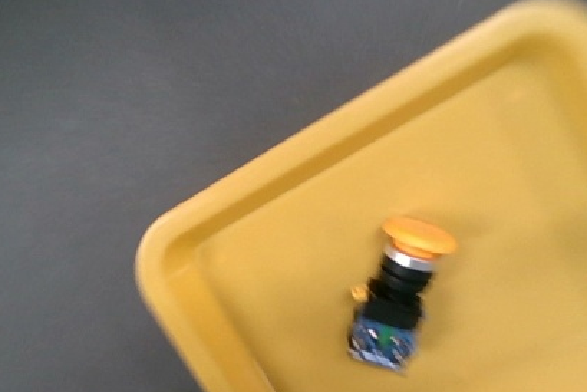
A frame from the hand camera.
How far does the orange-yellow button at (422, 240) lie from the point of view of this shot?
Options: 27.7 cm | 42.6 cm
27.7 cm
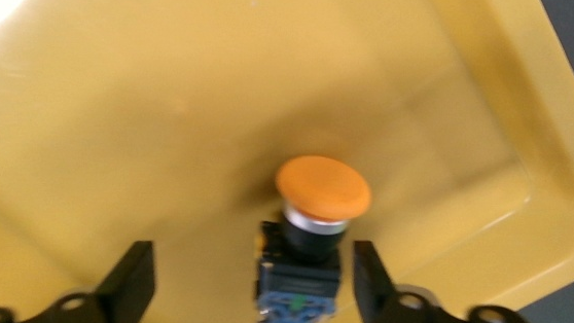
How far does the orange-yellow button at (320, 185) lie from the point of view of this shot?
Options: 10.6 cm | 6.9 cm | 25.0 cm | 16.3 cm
16.3 cm
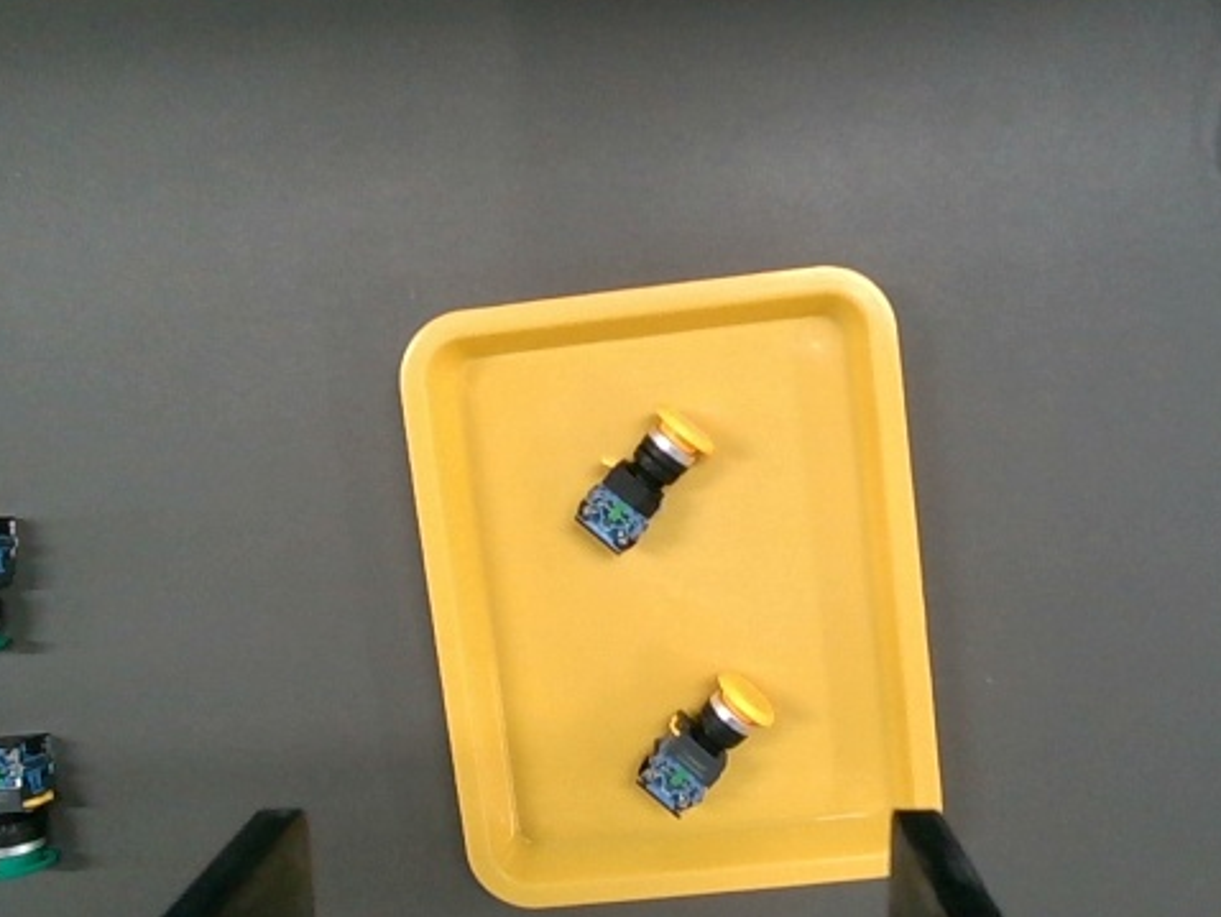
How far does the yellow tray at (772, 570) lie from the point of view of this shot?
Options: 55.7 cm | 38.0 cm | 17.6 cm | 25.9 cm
55.7 cm
